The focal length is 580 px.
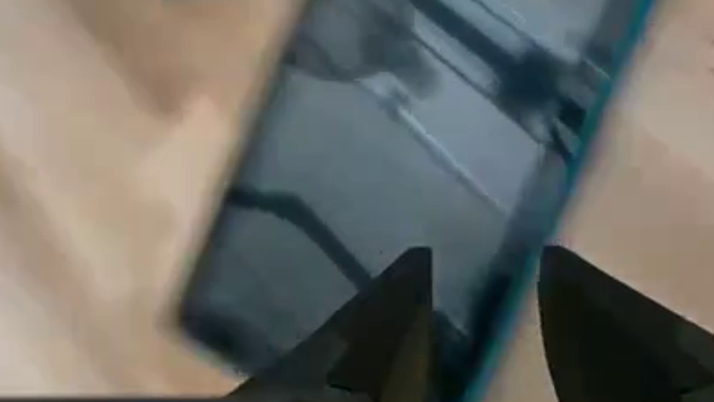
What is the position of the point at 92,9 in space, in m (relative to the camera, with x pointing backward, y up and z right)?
(-0.249, 0.078, -0.106)

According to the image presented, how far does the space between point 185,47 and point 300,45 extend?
2.02 inches

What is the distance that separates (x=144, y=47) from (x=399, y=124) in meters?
0.11

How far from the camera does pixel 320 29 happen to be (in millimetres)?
198

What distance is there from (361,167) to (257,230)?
0.04 metres

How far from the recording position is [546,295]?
9.8cm

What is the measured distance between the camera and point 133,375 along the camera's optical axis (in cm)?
22.5

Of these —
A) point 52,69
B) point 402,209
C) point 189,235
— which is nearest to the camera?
point 402,209

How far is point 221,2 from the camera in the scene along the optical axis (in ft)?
0.72

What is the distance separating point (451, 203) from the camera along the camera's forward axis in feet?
0.57

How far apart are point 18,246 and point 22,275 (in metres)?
0.01

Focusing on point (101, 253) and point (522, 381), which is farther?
point (101, 253)

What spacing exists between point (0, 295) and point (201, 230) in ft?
0.34

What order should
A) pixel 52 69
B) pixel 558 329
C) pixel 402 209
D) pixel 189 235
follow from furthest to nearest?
pixel 52 69 → pixel 189 235 → pixel 402 209 → pixel 558 329

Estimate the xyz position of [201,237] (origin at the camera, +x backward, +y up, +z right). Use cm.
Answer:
(-21.5, -1.3, -5.4)

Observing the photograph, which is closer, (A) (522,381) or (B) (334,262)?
(A) (522,381)

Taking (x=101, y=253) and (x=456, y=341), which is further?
(x=101, y=253)

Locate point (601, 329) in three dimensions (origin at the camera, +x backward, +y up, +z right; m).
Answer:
(-0.073, -0.017, 0.032)

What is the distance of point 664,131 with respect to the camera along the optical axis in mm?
147

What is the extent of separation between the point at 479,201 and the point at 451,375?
0.05 m

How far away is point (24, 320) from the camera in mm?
252

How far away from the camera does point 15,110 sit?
265 mm

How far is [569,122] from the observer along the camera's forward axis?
158mm
